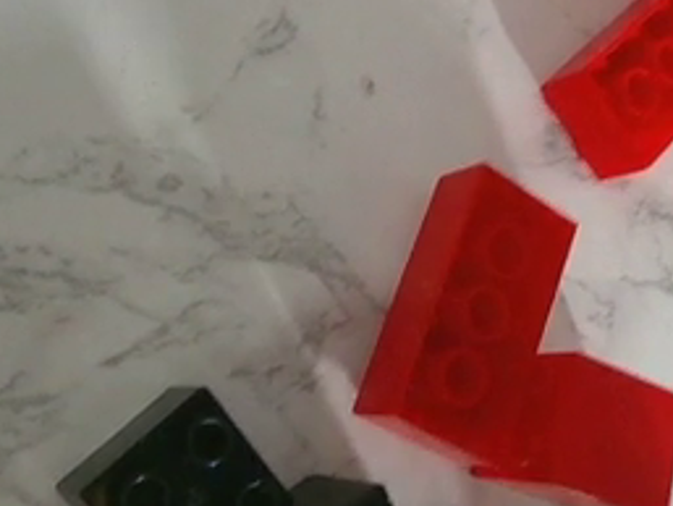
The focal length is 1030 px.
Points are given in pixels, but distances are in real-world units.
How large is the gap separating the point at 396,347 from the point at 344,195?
3.9cm

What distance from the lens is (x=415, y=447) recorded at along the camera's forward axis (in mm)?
247

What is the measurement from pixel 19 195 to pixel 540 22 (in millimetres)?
149

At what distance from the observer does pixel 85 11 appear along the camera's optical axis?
0.726ft

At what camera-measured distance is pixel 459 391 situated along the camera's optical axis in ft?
0.758

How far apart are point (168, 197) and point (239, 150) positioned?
0.067 feet

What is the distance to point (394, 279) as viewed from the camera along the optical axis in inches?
9.84

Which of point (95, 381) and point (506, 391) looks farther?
point (506, 391)

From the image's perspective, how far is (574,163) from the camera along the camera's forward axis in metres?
0.282

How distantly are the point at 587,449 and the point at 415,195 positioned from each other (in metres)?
0.074

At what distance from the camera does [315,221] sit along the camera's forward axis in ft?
0.793

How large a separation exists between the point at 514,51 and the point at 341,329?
93 millimetres

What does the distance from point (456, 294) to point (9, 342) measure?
0.096 meters

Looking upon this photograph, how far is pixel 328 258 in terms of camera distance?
24.2 centimetres

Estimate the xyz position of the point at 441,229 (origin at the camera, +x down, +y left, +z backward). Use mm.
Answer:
(-6, -25, -242)

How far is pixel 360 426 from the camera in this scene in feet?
0.791

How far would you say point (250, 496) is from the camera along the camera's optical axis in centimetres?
20.3

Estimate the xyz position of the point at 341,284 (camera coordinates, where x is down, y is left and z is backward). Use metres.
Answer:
(0.007, -0.002, -0.243)

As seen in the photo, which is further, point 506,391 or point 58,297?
point 506,391

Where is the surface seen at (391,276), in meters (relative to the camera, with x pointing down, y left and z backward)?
(0.006, -0.014, -0.250)
